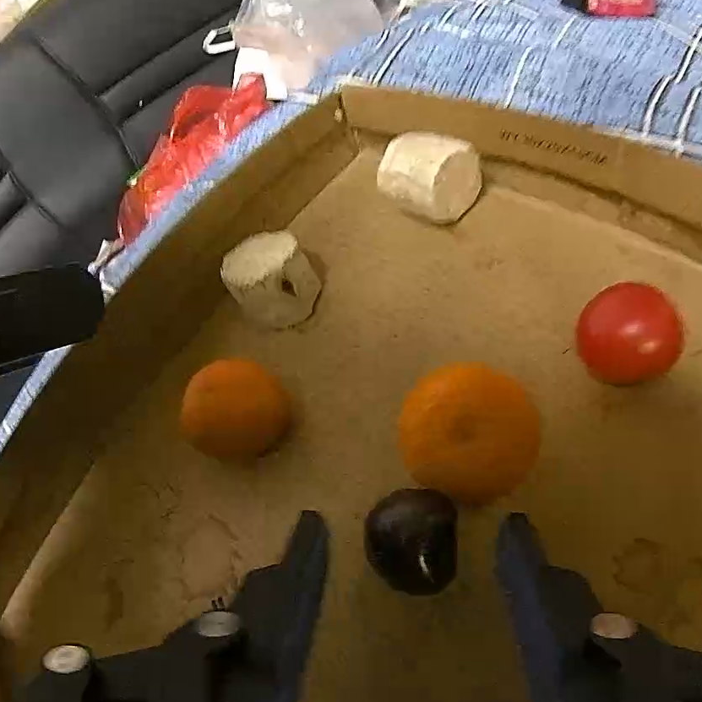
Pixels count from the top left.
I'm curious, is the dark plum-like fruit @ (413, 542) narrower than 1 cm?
no
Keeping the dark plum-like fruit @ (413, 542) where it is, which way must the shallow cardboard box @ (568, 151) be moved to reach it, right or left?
left
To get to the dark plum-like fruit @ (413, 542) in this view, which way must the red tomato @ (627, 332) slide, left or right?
left
